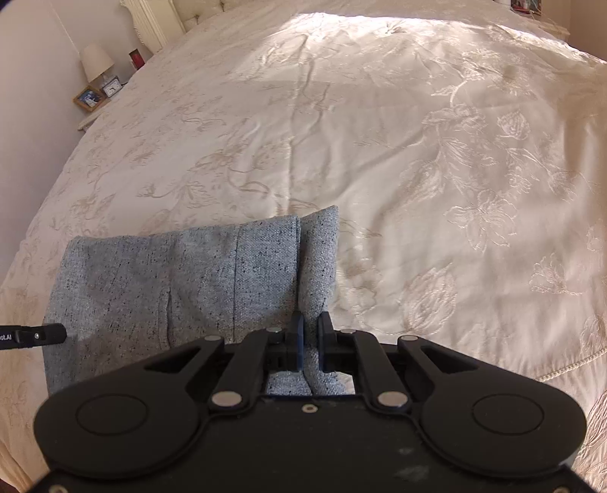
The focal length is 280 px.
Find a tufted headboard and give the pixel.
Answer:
(213,9)

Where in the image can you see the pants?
[182,280]

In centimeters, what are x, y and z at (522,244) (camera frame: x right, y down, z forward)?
(20.2, -0.9, 21.9)

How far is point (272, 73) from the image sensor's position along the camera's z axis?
528 millimetres

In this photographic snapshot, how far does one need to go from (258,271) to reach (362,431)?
0.118 meters

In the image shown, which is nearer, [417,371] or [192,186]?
[417,371]

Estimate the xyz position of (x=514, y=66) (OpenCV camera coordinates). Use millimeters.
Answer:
(400, -368, 362)

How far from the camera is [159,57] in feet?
3.327

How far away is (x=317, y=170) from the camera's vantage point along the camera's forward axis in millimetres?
319

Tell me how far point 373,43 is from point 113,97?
5.122 ft

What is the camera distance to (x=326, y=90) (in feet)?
1.376

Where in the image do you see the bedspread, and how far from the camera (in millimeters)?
(417, 151), 302 millimeters

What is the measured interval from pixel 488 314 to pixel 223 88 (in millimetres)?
649

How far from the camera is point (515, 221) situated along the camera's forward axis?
0.231m

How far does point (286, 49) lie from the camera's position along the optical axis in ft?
2.029

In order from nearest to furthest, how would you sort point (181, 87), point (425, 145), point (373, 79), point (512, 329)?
1. point (512, 329)
2. point (425, 145)
3. point (373, 79)
4. point (181, 87)

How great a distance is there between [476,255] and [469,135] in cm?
17.2

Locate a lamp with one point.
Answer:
(96, 61)

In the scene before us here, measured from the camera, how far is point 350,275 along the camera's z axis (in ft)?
0.805

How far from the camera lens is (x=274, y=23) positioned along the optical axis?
2.700 feet

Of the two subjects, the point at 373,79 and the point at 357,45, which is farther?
the point at 357,45
